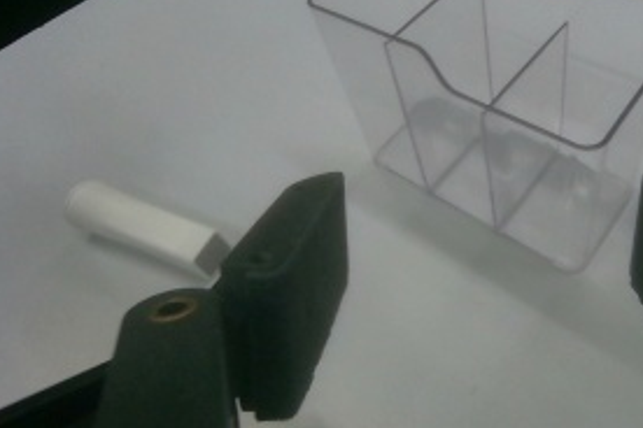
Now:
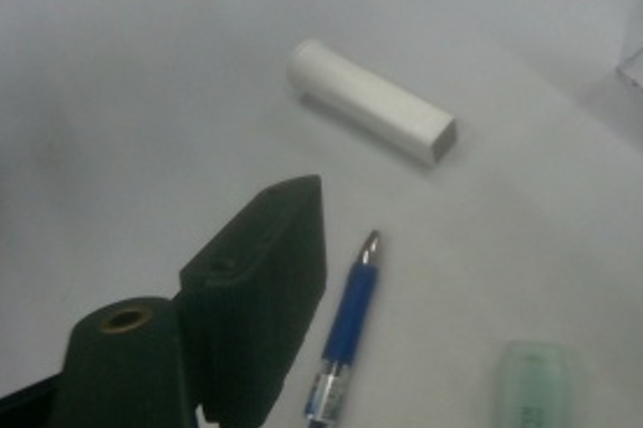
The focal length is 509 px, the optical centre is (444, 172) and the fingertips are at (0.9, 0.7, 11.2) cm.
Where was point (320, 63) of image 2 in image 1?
[92, 203]
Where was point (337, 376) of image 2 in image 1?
out of view
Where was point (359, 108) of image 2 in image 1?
[130, 237]
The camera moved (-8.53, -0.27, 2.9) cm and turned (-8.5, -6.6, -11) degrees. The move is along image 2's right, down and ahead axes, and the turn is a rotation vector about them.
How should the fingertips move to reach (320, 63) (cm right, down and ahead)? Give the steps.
Same point in image 1: (92, 203)
Lens distortion: small
With the camera's turn undone = (92, 203) rotated by (8.5, 6.6, 11) degrees = (177, 70)
Parallax in x = 177 - 320 = -143 px
Pixels from centre = 177 - 444 = -267 px
Depth = (focal length * move right - pixels from centre * move ahead) / parallax = (509 * (-8.53) - (-267) * 2.9) / (-143) = (-4341.77 - (-774.3)) / (-143) = -3567.47 / (-143) = 24.9 cm
Right of the camera = (x - centre x) * depth / focal length = (320 - 444) * 24.9 / 509 = -6.1 cm
Down from the camera = (y - centre y) * depth / focal length = (63 - 172) * 24.9 / 509 = -5.3 cm
Offset = (right, down, depth) - fingertips = (-6.1, -5.3, 24.9) - (0.9, 0.7, 11.2) = (-7.0, -6.0, 13.7) cm
If I closed now, would that point be between the fingertips? no
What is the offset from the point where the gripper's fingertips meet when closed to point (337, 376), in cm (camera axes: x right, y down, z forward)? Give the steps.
Same point in image 1: out of view, so can't triangulate
Depth by eye ~ 18.4 cm
Right of the camera = (x - centre x) * depth / focal length = (337 - 444) * 18.4 / 509 = -3.9 cm
Down from the camera = (y - centre y) * depth / focal length = (376 - 172) * 18.4 / 509 = 7.4 cm
Offset = (right, down, depth) - fingertips = (-3.9, 7.4, 18.4) - (0.9, 0.7, 11.2) = (-4.8, 6.7, 7.2) cm
If I closed now, would that point be between the fingertips? no
